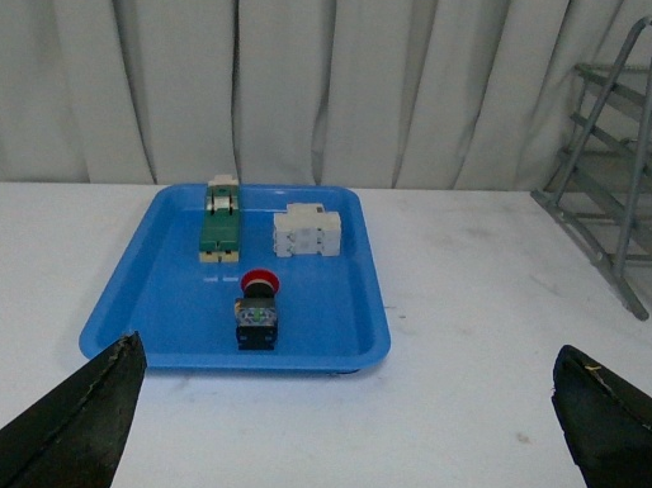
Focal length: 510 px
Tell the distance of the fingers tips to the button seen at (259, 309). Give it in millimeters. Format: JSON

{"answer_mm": 359}

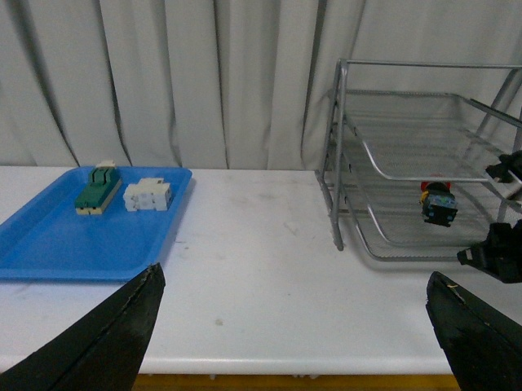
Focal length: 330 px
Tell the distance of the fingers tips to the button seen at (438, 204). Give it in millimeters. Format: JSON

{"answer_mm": 409}

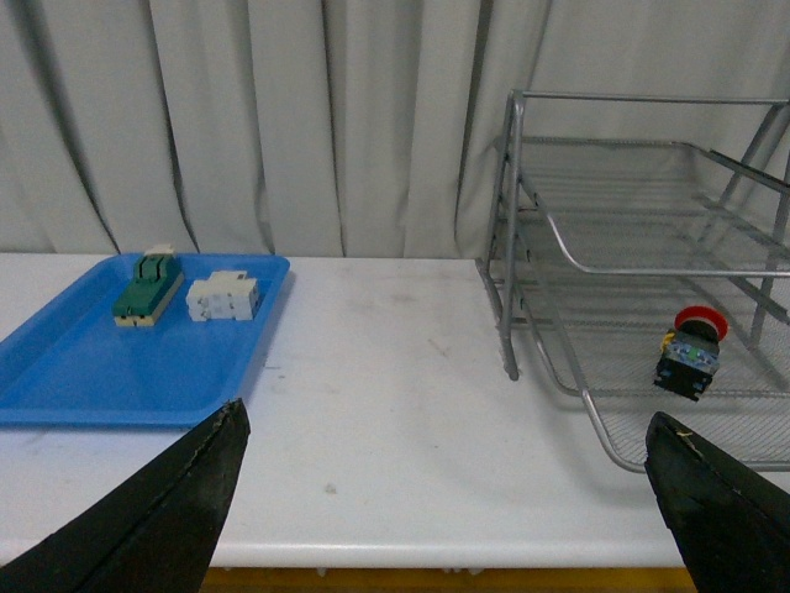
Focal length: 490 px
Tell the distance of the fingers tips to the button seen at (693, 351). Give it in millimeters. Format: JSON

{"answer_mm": 338}

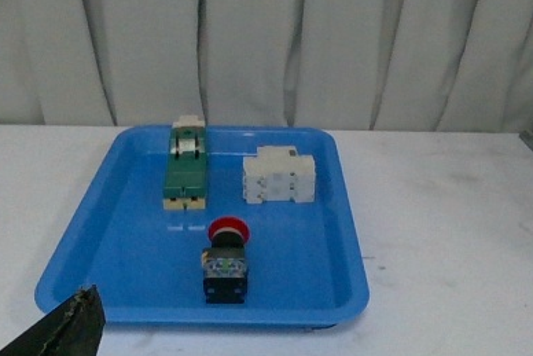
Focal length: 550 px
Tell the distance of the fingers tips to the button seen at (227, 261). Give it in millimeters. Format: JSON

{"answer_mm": 356}

